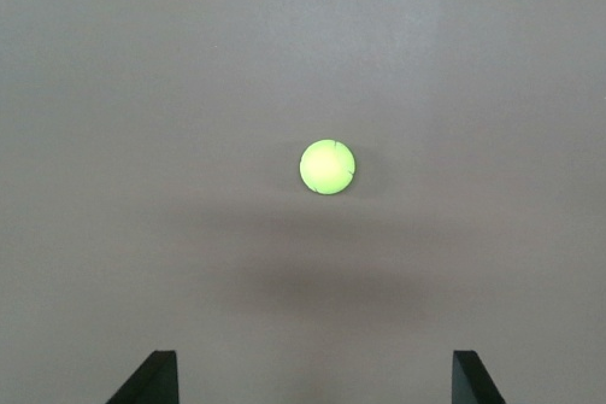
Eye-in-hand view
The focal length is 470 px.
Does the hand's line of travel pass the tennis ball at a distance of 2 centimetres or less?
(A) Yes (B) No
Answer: (B)
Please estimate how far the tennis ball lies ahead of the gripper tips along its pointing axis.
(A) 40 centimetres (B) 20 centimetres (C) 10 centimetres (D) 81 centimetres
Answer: (A)
